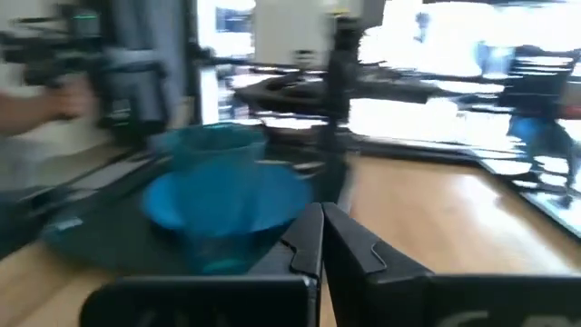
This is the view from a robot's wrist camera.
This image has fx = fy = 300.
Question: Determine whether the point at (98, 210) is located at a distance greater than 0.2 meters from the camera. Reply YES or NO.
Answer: YES

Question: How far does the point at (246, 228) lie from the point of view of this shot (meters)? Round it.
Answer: 0.30 meters

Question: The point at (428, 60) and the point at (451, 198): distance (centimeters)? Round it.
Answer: 308 centimeters

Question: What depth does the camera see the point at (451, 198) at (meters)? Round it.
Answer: 0.55 meters

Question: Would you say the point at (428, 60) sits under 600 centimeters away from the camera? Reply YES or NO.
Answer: YES

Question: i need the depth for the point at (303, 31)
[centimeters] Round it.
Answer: 294 centimeters

